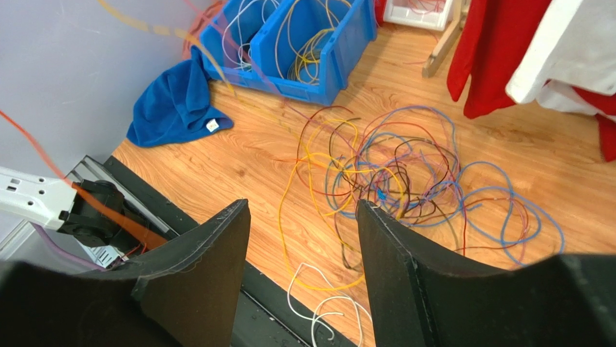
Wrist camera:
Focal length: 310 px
<question>How do the spot at pixel x=206, y=235 and the spot at pixel x=312, y=76 compare, which is closer to the camera?</question>
<answer>The spot at pixel x=206, y=235</answer>
<question>How do the spot at pixel x=423, y=240 and the spot at pixel x=551, y=228 compare, which is closer to the camera?</question>
<answer>The spot at pixel x=423, y=240</answer>
<question>How do the spot at pixel x=602, y=196 and the spot at pixel x=594, y=288 compare, which is closer to the camera?</question>
<answer>The spot at pixel x=594, y=288</answer>
<question>What's the as-the-crow-flies distance from the spot at pixel x=602, y=196 to the spot at pixel x=551, y=228? No need to be exact.</question>
<answer>3 inches</answer>
